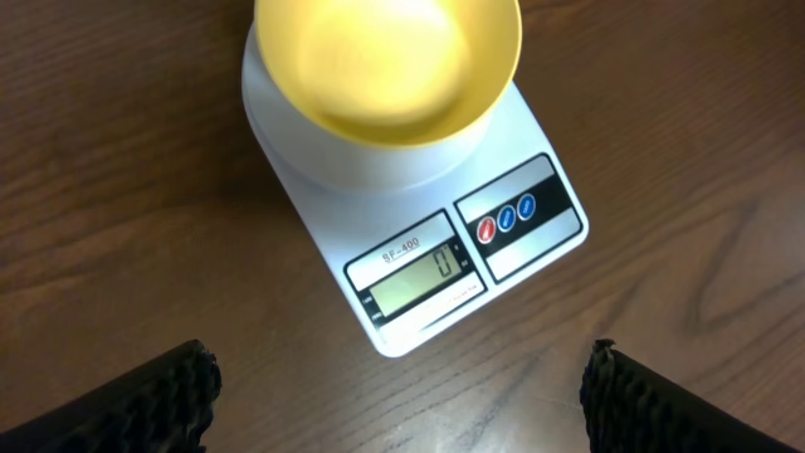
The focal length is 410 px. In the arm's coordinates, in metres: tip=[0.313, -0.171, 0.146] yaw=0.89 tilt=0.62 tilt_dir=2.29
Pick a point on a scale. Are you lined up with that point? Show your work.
Scale: at (429, 246)
Where the gripper would land if lowered vertically: (374, 325)
Offset right in the picture ≈ 0.031 m
Offset up in the picture ≈ 0.044 m
Picture right, in the arm's axes = (cos(yaw), sin(yaw)) = (cos(0.89), sin(0.89)) = (0.629, 0.777)
Picture up, in the arm's axes = (-sin(yaw), cos(yaw)) = (-0.777, 0.629)
Move = offset right · picture right + offset up · picture up = 0.031 · (0.629, 0.777) + 0.044 · (-0.777, 0.629) = (-0.015, 0.052) m
Target = tip + move = (0.313, -0.171) + (-0.015, 0.052) = (0.298, -0.119) m
Length of the move = √((-0.015)² + 0.052²) = 0.054 m
Lined up (within 0.02 m)? 0.054 ≥ 0.02, so no
